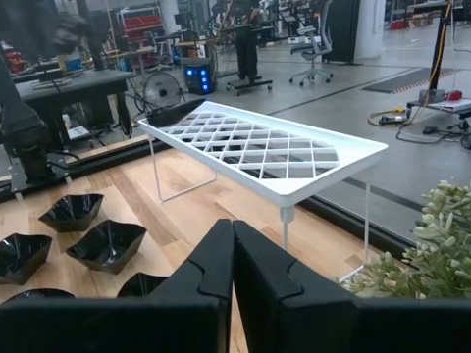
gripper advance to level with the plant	19mm
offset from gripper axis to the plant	right: 101mm / down: 25mm
